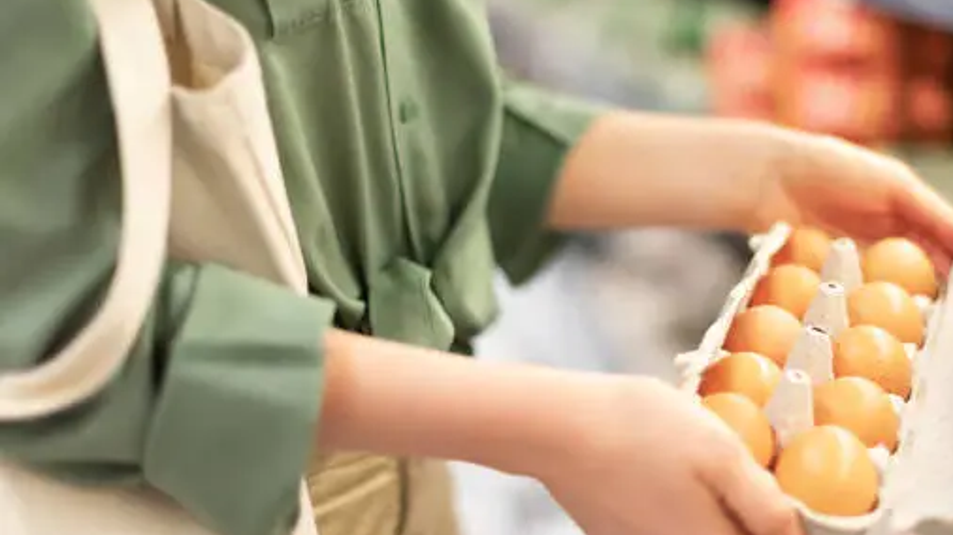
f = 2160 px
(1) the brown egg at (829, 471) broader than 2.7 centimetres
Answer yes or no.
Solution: yes
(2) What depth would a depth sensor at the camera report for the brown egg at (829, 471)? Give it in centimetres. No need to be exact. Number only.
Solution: 91
